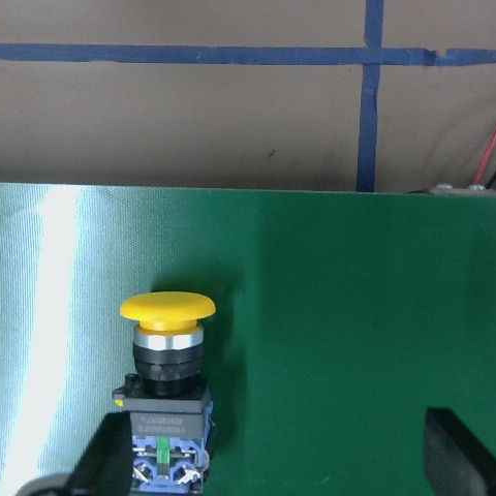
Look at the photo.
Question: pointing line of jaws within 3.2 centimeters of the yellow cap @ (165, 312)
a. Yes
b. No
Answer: b

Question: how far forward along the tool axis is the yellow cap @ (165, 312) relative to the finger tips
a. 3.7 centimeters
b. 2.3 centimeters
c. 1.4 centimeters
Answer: a

